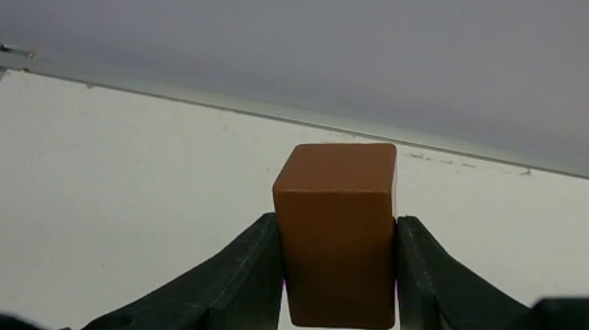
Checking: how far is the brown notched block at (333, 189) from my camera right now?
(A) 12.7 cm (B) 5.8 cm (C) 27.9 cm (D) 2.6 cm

(A) 12.7 cm

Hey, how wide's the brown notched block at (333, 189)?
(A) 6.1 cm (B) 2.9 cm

(B) 2.9 cm

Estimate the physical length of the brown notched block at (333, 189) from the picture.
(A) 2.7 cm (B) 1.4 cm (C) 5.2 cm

(C) 5.2 cm

